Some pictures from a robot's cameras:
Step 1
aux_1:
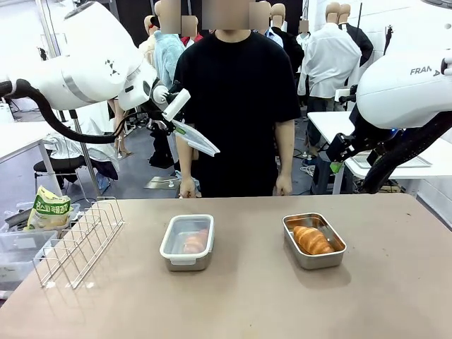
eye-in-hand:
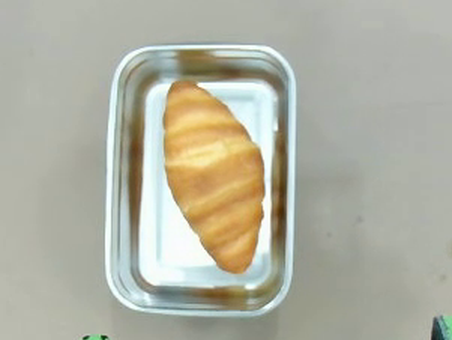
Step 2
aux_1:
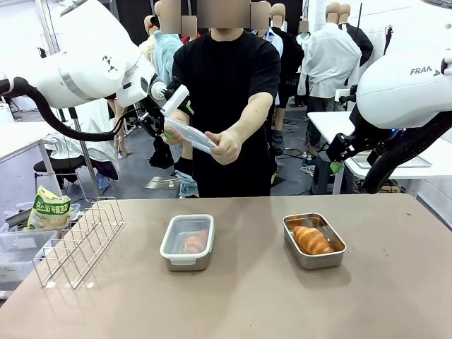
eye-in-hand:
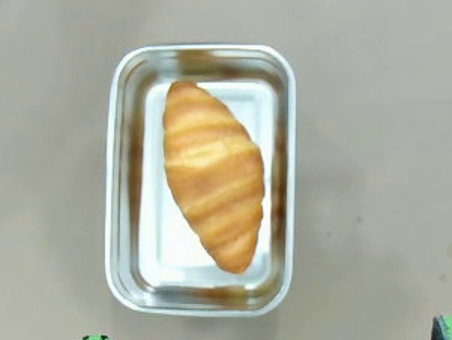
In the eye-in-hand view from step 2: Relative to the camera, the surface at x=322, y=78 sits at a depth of 42.0 cm.
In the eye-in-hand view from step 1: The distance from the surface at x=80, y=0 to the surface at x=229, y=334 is 30.2 cm.
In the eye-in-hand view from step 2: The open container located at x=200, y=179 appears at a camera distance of 37.0 cm.
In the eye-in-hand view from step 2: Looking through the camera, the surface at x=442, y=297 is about 39.7 cm away.
